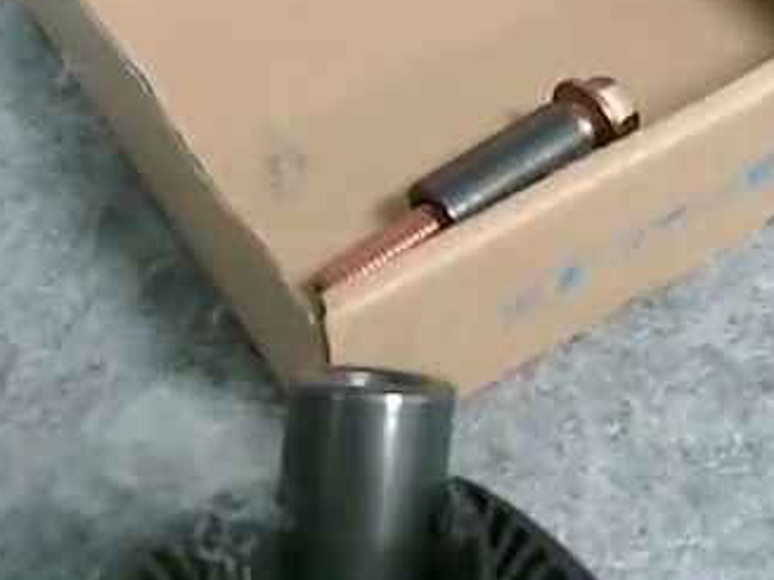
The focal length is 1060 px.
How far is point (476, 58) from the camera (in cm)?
24.5
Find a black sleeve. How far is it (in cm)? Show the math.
Location: (353, 531)
Opposite edges: (274, 532), (440, 556)
Apparent span = √((440 - 274)² + (556 - 532)²) = 168 px
Physical span ≈ 2.0 cm
Depth = focal length · physical span / apparent span = 1060 · 2.0 / 168 = 12.6 cm
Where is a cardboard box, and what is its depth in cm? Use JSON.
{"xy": [697, 200], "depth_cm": 18.9}
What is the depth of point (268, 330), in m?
0.183
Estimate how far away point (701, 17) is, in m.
0.252
